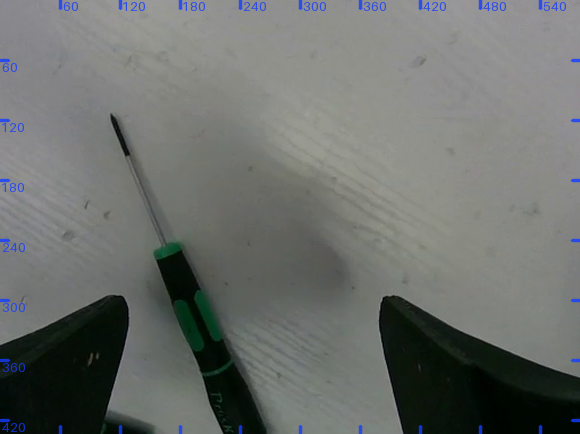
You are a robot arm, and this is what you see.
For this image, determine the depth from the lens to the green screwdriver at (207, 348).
6.5 inches
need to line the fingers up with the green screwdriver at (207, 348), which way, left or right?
Left
